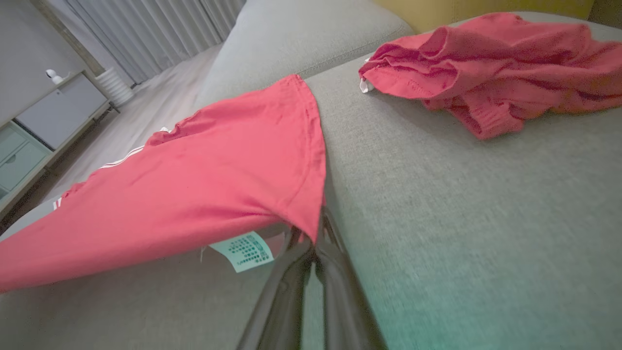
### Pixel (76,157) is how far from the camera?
~80.3 inches

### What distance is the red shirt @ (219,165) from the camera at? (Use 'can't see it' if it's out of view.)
~8.6 inches

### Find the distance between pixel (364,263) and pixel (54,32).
~150.2 inches

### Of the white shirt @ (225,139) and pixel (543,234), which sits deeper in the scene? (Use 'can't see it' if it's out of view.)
can't see it

